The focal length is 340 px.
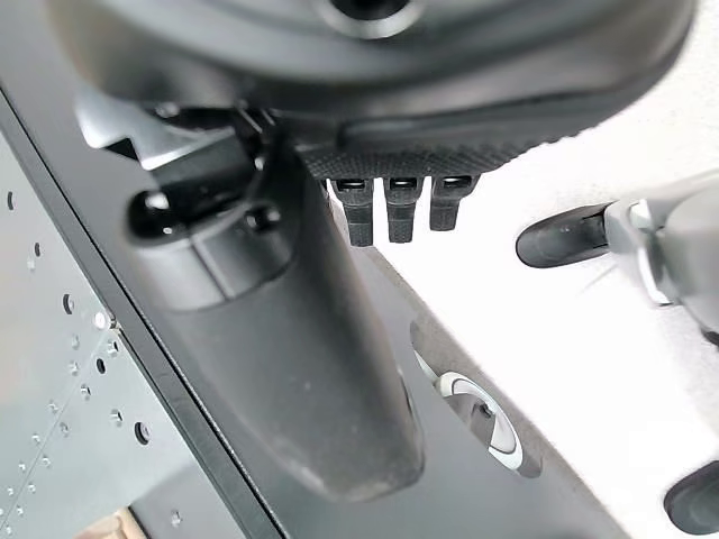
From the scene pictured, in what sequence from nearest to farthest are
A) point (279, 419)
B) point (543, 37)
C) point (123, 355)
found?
1. point (543, 37)
2. point (279, 419)
3. point (123, 355)

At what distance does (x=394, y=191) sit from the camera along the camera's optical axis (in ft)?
0.434

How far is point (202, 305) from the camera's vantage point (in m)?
0.062

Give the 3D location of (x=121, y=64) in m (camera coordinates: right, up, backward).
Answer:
(-0.033, 0.030, -0.047)

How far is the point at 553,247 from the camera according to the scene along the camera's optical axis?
47.9 cm

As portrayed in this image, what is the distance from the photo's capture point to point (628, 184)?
0.448m

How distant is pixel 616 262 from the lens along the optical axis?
465 mm

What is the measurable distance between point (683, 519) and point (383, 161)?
0.697 metres

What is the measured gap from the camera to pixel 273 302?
0.213 feet

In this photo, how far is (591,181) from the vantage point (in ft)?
1.530

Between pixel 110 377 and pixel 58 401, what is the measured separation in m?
0.057

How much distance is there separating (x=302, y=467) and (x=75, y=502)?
0.793 ft

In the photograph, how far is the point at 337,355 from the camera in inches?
3.14

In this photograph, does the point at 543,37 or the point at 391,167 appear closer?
the point at 543,37

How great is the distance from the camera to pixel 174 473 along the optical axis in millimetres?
192

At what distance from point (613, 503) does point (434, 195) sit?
0.620 meters

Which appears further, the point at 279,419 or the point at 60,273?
the point at 60,273

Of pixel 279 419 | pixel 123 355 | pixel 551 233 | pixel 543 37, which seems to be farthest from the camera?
pixel 551 233

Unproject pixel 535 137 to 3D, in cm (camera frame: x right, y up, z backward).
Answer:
(3.3, 2.7, -6.3)

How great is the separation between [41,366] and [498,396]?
55.1 centimetres

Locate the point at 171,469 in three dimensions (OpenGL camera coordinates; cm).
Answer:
(-10.5, -10.7, -19.2)

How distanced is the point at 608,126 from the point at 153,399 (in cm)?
58.2

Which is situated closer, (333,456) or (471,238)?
(333,456)
